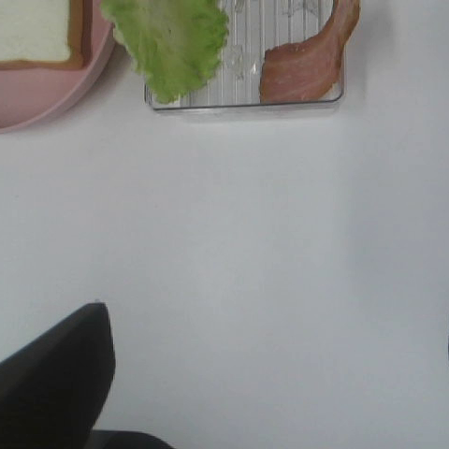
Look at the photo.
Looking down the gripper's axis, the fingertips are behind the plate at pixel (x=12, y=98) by 28.0 cm.
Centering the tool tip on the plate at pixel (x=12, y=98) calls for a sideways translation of 19.9 cm to the left.
